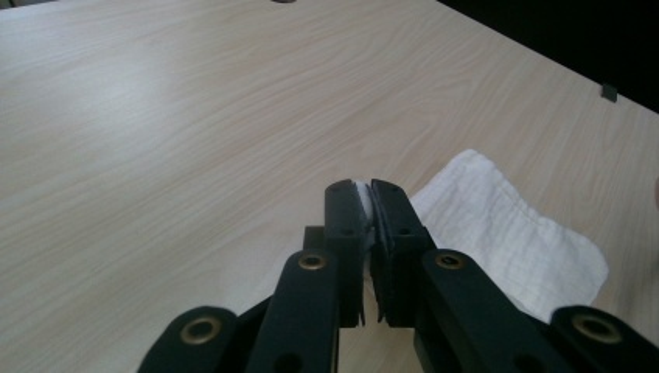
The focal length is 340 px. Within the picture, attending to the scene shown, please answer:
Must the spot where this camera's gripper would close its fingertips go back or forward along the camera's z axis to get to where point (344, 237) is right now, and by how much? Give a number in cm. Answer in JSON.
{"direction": "back", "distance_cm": 4.5}

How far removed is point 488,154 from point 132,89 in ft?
1.10

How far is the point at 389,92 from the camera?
1.199ft

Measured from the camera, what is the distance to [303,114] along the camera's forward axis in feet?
1.03

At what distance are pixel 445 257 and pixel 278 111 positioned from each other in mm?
263

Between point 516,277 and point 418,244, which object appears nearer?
point 418,244

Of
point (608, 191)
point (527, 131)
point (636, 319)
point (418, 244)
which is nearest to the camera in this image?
point (418, 244)

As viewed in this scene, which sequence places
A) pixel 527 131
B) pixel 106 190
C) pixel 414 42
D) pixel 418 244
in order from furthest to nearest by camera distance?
pixel 414 42 > pixel 527 131 > pixel 106 190 > pixel 418 244

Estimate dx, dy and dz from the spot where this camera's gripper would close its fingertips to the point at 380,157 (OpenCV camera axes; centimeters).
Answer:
(3.5, -3.3, 18.5)

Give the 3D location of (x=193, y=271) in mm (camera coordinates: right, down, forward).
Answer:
(-82, 51, 203)

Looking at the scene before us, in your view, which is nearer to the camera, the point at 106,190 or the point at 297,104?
the point at 106,190

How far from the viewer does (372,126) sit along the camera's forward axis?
32.3 cm

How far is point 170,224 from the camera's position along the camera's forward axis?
219 millimetres

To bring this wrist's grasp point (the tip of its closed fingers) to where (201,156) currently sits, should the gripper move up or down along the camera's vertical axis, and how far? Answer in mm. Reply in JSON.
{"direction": "up", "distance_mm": 31}

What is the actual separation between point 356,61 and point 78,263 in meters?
0.33

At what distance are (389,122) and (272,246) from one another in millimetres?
178

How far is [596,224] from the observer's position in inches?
11.82

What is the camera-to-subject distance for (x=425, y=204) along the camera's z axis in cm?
27.0

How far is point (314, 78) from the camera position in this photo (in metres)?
0.35

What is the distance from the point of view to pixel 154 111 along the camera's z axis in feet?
0.92

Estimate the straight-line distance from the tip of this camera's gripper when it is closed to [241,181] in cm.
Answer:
15.8

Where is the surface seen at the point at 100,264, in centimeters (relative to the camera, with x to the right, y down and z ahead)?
(-13.3, 4.5, 19.5)

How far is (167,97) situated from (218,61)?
74 millimetres

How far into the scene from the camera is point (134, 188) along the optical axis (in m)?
0.23

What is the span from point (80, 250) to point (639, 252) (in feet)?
1.40

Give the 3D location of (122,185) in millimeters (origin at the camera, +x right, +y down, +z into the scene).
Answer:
(-142, -1, 230)

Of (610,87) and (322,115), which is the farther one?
(610,87)
